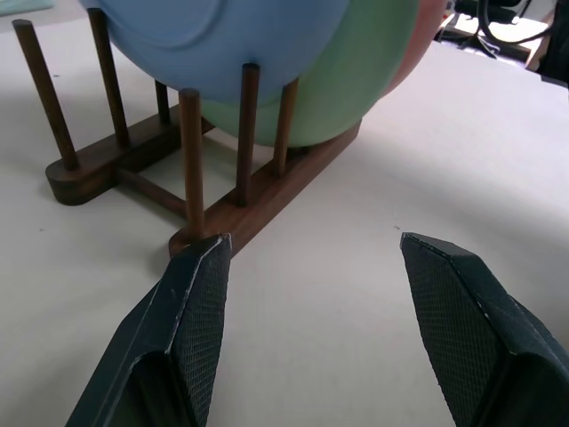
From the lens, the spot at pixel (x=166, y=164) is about 9.7 inches away.
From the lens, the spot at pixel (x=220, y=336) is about 3.5 inches away.
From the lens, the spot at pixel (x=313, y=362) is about 6.0 inches away.
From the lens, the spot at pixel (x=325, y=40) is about 5.9 inches away.
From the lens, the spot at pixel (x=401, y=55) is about 6.9 inches away.
